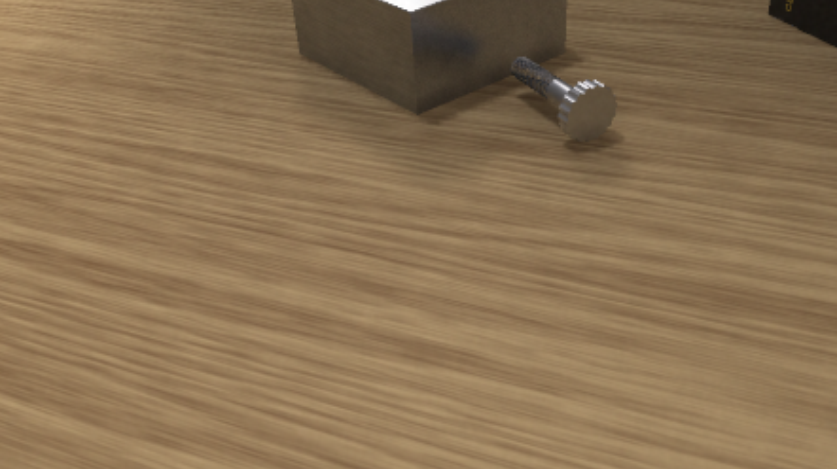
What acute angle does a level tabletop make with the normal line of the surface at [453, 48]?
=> 0 degrees.
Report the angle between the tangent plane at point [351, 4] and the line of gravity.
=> 0 degrees.
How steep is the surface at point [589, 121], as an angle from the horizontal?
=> 90 degrees.
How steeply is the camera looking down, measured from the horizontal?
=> 34 degrees.
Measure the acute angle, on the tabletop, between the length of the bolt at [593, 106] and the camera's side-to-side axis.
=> 63 degrees.
